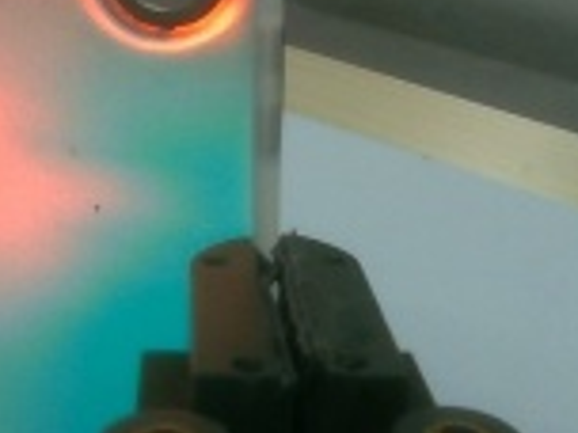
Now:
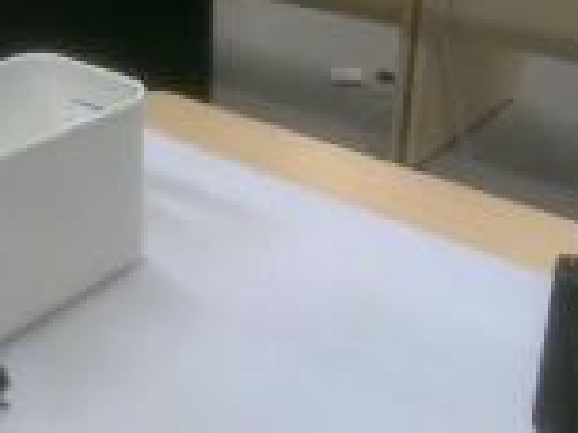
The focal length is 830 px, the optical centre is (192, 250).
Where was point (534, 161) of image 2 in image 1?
[355, 4]
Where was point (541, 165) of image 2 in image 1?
[362, 8]
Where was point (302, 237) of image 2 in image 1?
hidden
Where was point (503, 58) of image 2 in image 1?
out of view
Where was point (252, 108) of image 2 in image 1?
out of view
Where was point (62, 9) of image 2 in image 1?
out of view
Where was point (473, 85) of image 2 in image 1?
out of view
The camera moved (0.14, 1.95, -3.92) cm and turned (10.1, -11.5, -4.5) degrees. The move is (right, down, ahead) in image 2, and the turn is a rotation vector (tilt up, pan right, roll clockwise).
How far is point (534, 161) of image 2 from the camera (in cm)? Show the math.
Same point in image 1: (355, 4)
Lens distortion: small
Corrected for the turn = (355, 4) rotated by (-10.1, 11.5, 4.5) degrees = (543, 167)
Shift in x = 543 - 534 = 9 px, too small to triangulate
Estimated depth ≈ 202.9 cm
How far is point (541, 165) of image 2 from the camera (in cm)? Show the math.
Same point in image 1: (362, 8)
Lens distortion: small
Corrected for the turn = (362, 8) rotated by (-10.1, 11.5, 4.5) degrees = (550, 171)
Shift in x = 550 - 541 = 9 px, too small to triangulate
Estimated depth ≈ 201.6 cm
